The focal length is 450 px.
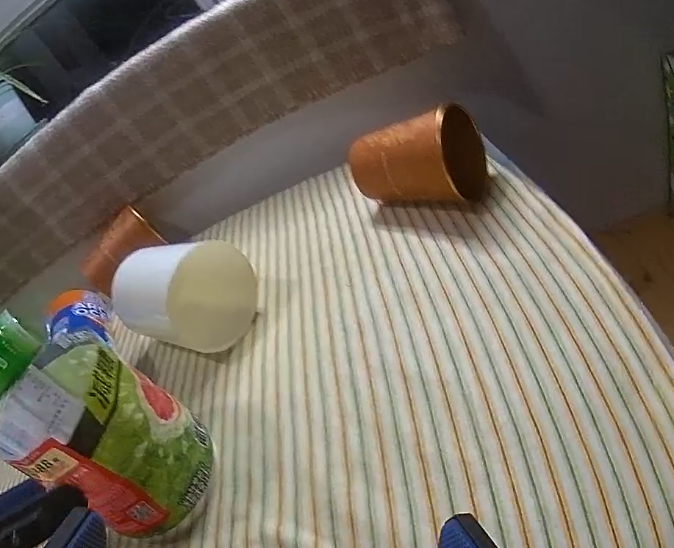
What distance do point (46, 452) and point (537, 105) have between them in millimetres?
564

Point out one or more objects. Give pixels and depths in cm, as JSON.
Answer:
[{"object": "white cup", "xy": [184, 297], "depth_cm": 27.3}, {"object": "striped table", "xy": [449, 389], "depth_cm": 21.5}]

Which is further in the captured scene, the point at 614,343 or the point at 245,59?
the point at 245,59

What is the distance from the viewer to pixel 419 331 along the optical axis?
252mm

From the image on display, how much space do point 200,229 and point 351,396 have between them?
0.324 metres

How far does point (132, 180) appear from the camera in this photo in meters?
0.446

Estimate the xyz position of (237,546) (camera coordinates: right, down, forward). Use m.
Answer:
(-0.046, 0.131, 0.187)

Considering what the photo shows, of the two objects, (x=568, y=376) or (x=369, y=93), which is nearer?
(x=568, y=376)

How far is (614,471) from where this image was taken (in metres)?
0.151

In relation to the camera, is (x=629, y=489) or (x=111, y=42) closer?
(x=629, y=489)

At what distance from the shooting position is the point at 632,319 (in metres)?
0.195

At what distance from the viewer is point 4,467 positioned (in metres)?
0.317

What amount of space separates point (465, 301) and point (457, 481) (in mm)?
108

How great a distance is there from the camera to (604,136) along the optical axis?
0.507m

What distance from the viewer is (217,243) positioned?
29.3 centimetres

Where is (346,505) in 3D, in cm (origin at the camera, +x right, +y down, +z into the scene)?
(0.7, 10.4, 18.6)

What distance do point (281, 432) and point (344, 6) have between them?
1.262 ft

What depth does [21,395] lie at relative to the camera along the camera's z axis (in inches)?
6.76
